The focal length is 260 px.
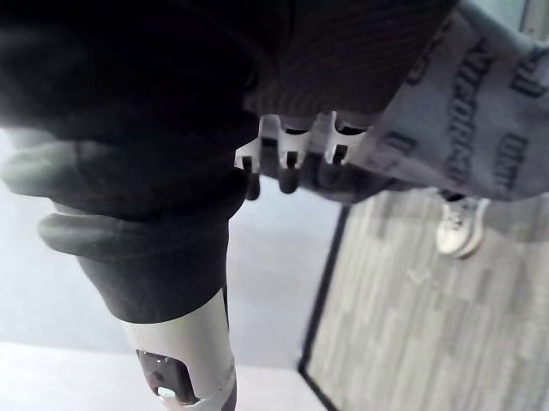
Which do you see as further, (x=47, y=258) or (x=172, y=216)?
(x=47, y=258)

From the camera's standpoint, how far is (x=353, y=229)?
1164 millimetres

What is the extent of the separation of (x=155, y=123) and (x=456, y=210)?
90.7 centimetres

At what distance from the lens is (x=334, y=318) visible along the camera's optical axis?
1146mm

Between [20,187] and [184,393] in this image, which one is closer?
[20,187]

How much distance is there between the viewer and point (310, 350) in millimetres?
1180

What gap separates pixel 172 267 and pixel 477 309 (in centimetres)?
82.2

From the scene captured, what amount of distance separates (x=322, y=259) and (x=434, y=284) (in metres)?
0.480

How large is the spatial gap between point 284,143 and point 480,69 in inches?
4.25

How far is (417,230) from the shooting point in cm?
86.5

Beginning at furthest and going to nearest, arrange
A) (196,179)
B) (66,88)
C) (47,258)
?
(47,258) → (196,179) → (66,88)

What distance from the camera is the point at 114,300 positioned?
3.12 inches

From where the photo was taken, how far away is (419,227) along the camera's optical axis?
0.858m

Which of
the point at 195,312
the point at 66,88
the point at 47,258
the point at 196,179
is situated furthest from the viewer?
the point at 47,258

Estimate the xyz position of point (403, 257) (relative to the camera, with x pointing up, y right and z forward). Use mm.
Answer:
(-144, 460, 886)

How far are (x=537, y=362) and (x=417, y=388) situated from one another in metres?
0.324

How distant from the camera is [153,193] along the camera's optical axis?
0.192 ft

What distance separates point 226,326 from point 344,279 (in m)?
1.121

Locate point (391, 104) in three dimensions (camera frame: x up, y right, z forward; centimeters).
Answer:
(5.9, 6.6, 13.9)

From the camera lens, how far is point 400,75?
7.0 centimetres

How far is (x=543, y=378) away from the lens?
0.502 meters

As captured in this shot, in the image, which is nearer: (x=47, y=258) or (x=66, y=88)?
(x=66, y=88)

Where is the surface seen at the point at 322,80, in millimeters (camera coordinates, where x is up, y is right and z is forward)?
(34, 13, 65)
